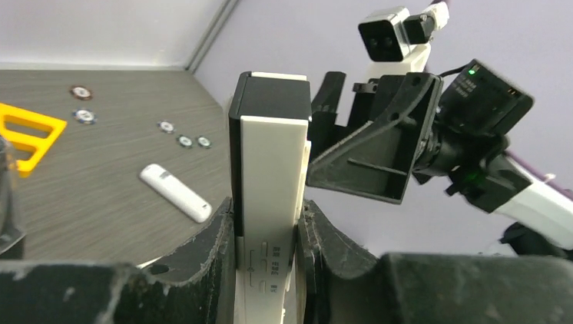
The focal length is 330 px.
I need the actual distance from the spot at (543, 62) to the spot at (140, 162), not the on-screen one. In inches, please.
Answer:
31.6in.
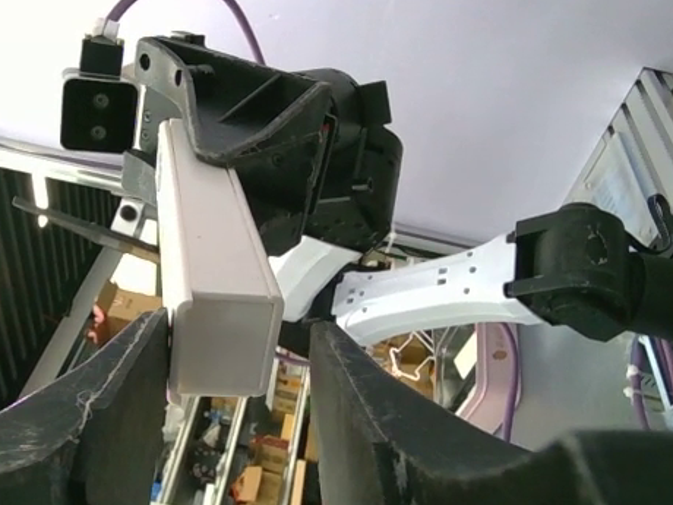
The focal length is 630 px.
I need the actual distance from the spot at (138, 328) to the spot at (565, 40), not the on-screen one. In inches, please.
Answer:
27.4in.
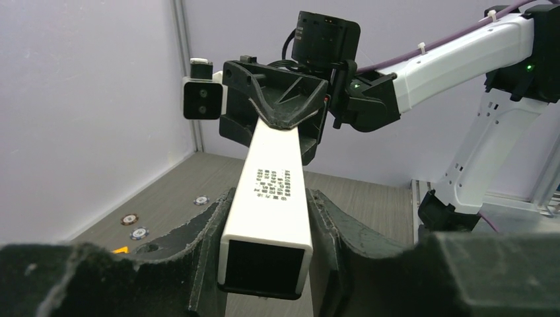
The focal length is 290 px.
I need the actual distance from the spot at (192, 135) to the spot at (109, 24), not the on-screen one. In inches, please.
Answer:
17.2in.
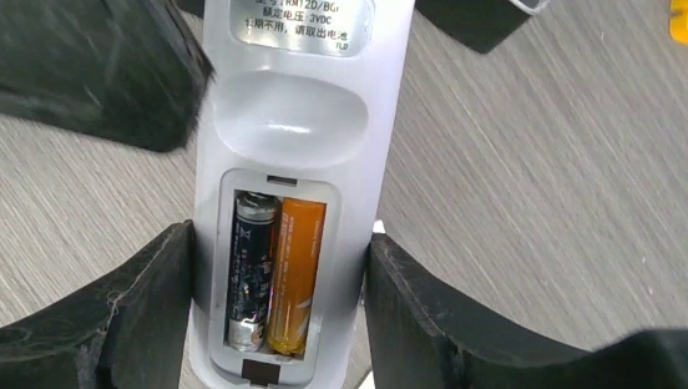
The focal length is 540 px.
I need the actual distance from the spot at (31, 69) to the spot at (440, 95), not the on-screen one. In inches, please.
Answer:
12.2in.
